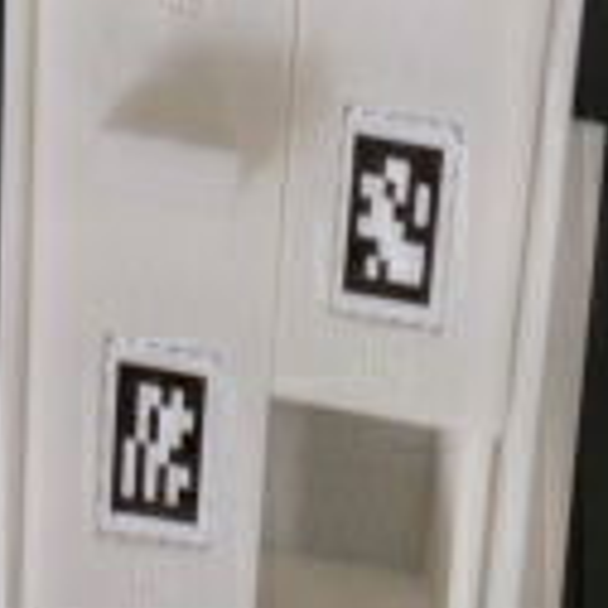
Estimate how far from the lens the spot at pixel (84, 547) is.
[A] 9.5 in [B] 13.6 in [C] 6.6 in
C
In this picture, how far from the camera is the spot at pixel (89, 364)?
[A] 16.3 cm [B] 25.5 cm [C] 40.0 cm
A
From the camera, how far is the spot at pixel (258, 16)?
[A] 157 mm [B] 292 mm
A
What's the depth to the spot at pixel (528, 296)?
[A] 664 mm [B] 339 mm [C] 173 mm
C
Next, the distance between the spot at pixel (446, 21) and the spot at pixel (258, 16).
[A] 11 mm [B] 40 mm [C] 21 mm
B
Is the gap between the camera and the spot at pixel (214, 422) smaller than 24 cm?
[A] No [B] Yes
B
